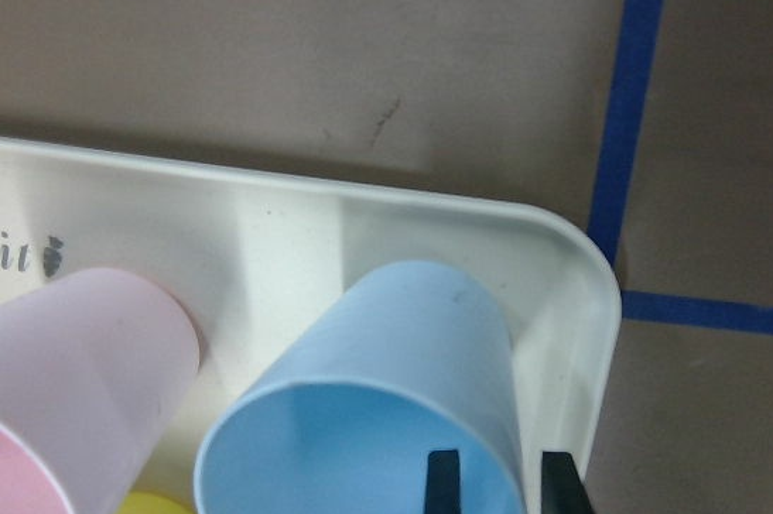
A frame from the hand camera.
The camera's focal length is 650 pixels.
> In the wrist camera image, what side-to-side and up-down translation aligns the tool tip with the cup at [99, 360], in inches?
Correction is 4.4 inches left and 1.0 inches up.
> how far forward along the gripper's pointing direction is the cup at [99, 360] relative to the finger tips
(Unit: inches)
That'd be 0.9 inches.
